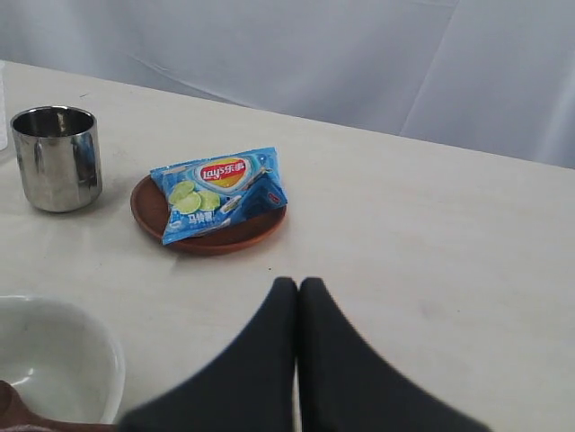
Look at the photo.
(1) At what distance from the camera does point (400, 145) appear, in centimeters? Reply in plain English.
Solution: The depth of point (400, 145) is 65.7 centimeters.
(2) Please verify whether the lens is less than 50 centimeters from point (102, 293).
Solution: yes
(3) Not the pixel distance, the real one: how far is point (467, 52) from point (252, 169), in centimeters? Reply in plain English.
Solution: Going straight from point (467, 52) to point (252, 169) covers 58.4 centimeters.
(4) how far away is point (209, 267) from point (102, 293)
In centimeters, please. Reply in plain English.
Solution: As the crow flies, point (102, 293) to point (209, 267) is 8.6 centimeters.
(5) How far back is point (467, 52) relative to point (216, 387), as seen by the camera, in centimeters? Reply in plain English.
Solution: The depth gap between point (216, 387) and the farther point (467, 52) is 74.3 centimeters.
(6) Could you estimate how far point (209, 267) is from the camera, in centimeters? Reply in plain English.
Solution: The camera sees point (209, 267) at a depth of 38.3 centimeters.
